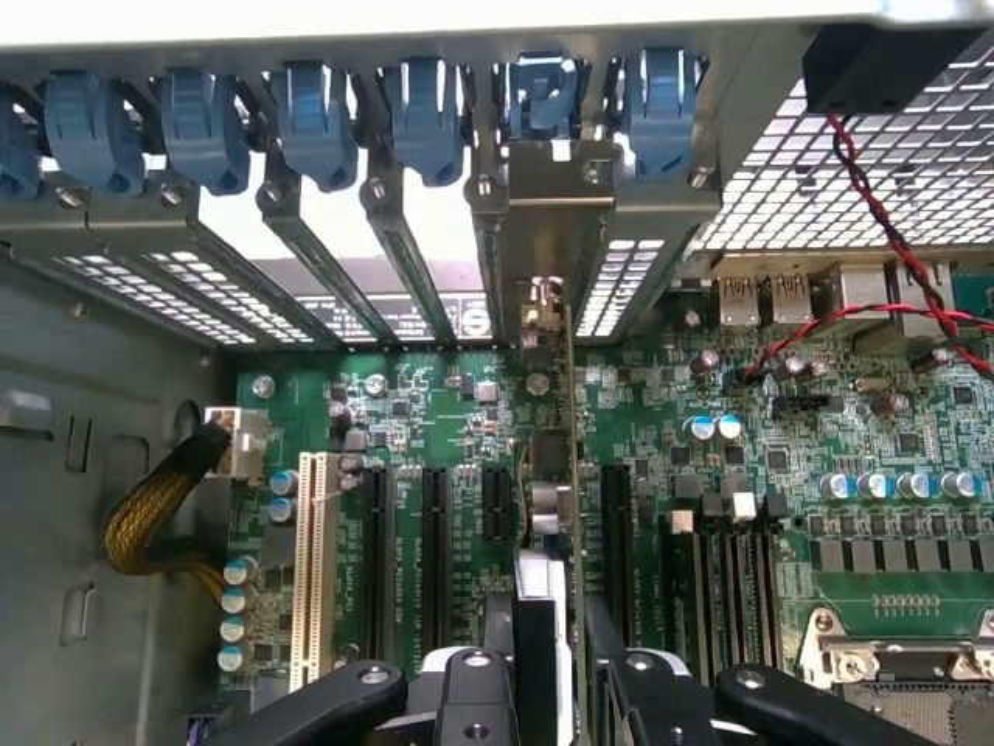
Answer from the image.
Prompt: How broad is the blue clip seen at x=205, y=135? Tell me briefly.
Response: About 0.013 meters, judging by the image.

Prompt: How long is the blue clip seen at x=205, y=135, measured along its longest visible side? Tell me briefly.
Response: 0.021 meters, roughly.

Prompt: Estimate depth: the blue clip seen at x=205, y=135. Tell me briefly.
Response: I'd estimate 0.106 meters.

